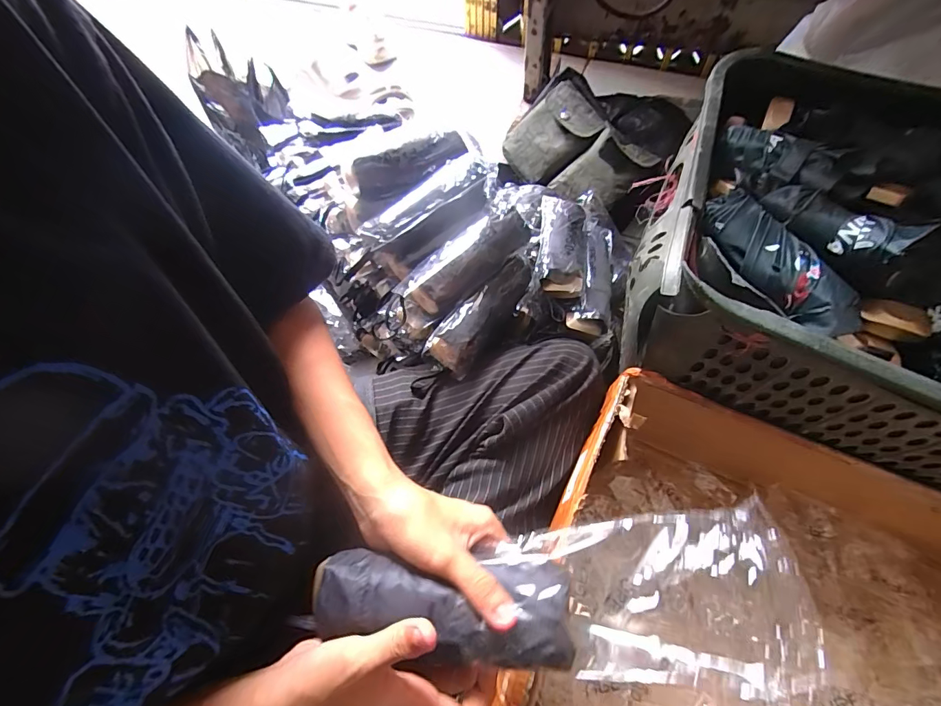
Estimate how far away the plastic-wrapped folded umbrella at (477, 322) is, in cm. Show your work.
Opposite edges: (530, 261), (438, 363)
Real size ≈ 17.4 cm
Apparent size = √((530 − 438)² + (363 − 261)²) = 137 px
Focal length ≈ 430 px
Depth = focal length × real size ÷ apparent size = 430 × 17.4 ÷ 137 = 54.6 cm
